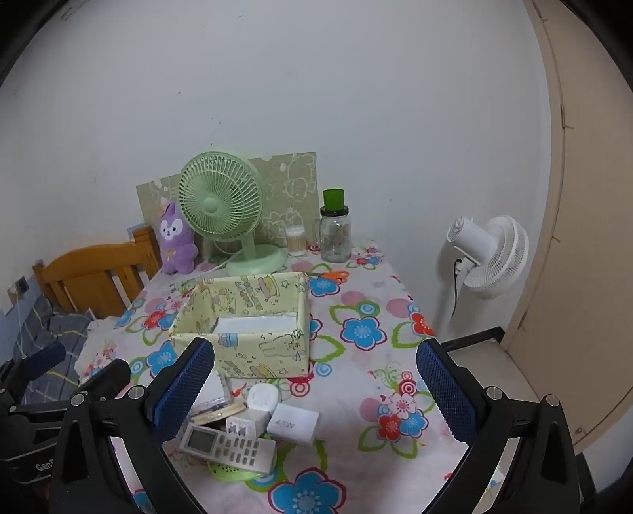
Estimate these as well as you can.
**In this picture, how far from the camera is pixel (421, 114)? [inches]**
From the lens, pixel (421, 114) is about 24.3 in away.

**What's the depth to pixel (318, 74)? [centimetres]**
The range from the camera to pixel (318, 74) is 55.0 cm.

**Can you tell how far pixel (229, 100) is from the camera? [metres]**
The range from the camera to pixel (229, 100) is 0.558 m.

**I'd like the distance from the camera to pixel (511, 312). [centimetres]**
The range from the camera to pixel (511, 312) is 105.0 cm.

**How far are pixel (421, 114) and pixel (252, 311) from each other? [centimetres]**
Between pixel (421, 114) and pixel (252, 311), the distance is 73.1 cm.

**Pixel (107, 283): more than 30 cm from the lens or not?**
yes

